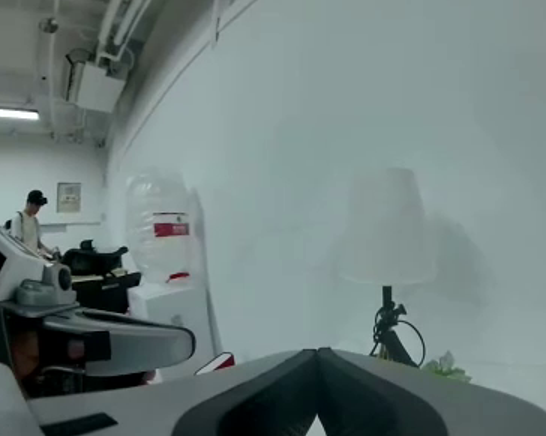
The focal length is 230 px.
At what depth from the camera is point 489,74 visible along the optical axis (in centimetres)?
28.4

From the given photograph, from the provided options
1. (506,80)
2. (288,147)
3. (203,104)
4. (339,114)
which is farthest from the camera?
(203,104)

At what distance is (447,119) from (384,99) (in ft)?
0.516

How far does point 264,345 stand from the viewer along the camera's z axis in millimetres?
717

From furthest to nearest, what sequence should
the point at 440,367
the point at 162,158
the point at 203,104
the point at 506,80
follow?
the point at 162,158 → the point at 203,104 → the point at 506,80 → the point at 440,367

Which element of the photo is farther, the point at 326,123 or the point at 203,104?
the point at 203,104

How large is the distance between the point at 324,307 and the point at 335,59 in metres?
0.693

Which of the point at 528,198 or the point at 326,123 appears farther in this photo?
the point at 326,123

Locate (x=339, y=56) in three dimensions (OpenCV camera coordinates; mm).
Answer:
(166, -460, 546)

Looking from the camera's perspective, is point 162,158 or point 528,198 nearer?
point 528,198

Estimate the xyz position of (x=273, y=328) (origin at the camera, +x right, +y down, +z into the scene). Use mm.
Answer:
(-8, 356, 685)

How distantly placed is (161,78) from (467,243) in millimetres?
2119

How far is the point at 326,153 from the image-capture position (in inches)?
22.50

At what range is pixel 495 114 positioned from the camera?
0.930 feet

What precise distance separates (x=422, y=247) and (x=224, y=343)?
35.56 inches

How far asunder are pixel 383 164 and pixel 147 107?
79.79 inches

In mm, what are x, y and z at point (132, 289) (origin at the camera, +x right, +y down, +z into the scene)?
(-610, 293, 905)

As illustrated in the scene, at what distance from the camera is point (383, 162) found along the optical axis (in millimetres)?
459

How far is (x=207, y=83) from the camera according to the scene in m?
1.058

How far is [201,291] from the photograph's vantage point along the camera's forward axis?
0.953 metres

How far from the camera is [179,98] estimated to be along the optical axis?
1294 millimetres

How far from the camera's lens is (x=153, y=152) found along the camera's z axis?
1.542 m

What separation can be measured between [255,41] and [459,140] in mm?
867
